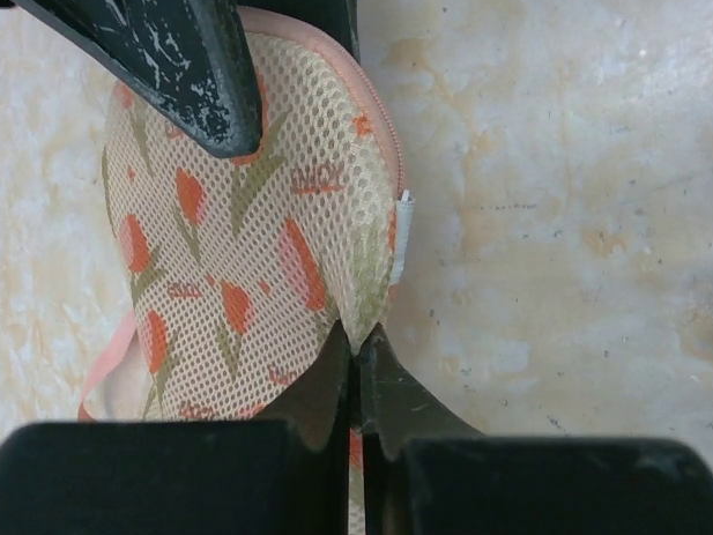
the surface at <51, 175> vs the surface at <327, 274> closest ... the surface at <327, 274>
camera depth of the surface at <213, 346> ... 189 millimetres
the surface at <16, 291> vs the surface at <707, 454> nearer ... the surface at <707, 454>
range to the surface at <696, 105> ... 166 millimetres
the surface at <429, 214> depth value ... 213 millimetres
